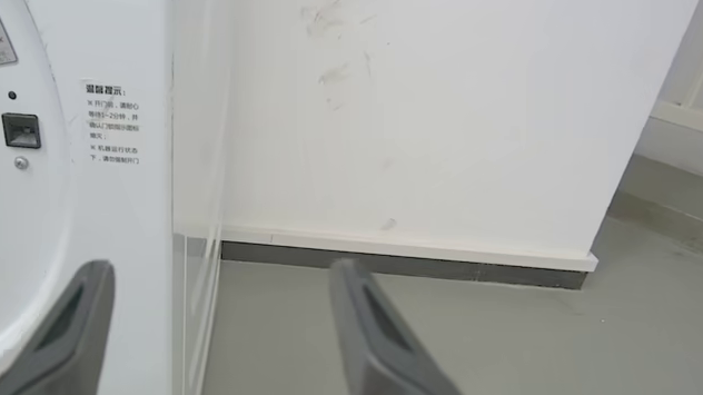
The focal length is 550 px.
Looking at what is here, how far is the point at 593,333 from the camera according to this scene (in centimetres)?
103.7

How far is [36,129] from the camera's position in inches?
12.34

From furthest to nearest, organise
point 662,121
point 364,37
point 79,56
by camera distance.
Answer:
1. point 662,121
2. point 364,37
3. point 79,56

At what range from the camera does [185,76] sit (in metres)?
0.336

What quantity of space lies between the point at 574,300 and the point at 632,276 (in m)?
0.186

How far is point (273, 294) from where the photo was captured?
0.991 metres

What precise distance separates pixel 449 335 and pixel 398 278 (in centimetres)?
16.0

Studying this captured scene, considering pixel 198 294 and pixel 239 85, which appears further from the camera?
pixel 239 85

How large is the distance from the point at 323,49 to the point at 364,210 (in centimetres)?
29.8

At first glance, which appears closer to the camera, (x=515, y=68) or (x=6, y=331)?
(x=6, y=331)

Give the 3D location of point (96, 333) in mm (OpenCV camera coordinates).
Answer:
(-43, 23, 86)

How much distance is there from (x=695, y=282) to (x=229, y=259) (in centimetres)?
92.0

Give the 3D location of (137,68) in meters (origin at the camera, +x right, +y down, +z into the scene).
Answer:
(-0.116, -0.072, 0.288)

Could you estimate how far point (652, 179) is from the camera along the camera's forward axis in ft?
5.127

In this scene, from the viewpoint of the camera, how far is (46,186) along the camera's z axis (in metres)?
0.330

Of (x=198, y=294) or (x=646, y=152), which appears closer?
(x=198, y=294)

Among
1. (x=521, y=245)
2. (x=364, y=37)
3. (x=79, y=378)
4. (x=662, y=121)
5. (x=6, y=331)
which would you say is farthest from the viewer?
(x=662, y=121)

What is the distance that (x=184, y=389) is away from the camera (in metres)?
0.481

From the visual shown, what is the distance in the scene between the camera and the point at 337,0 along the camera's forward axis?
87.1 cm

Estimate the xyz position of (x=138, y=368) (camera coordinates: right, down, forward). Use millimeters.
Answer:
(-160, 130, 388)

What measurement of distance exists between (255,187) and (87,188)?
27.04 inches

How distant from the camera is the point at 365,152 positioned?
38.82 inches

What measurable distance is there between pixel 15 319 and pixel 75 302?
36.6 centimetres
